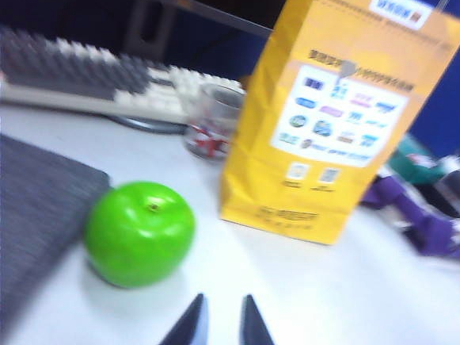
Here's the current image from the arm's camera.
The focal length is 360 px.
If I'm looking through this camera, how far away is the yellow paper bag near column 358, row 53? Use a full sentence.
The yellow paper bag near column 358, row 53 sits about 12.6 inches away.
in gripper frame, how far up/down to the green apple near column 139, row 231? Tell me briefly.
Move the gripper 3.4 inches down.
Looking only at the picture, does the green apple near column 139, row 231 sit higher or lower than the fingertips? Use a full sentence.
The green apple near column 139, row 231 is higher in the picture.
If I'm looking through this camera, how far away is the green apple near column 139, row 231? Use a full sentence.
The green apple near column 139, row 231 sits about 9.8 inches away.
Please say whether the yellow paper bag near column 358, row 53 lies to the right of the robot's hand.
yes
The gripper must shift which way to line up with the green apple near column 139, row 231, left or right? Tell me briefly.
I'm going with left.
